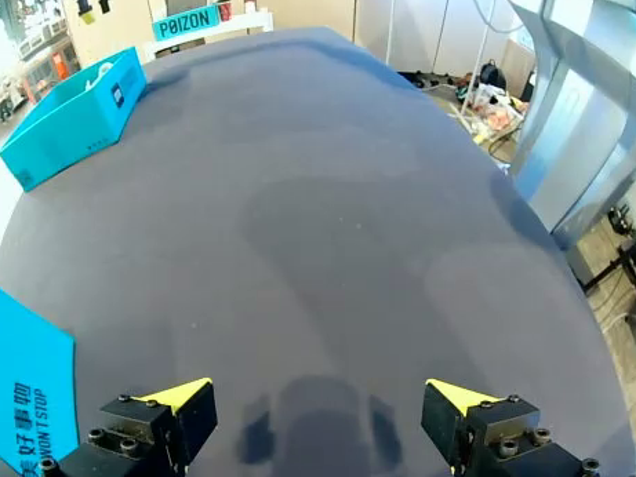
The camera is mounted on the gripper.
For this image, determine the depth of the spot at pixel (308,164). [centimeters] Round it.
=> About 39 centimeters from the camera.
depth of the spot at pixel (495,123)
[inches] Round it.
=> 71 inches.
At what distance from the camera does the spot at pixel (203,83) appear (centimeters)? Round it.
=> The camera is 61 centimeters from the spot at pixel (203,83).
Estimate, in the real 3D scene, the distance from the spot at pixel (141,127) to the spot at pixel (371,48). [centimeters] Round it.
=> Best guess: 215 centimeters.
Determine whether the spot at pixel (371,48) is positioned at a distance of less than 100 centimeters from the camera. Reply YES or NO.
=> NO
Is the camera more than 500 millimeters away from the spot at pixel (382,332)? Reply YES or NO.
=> NO
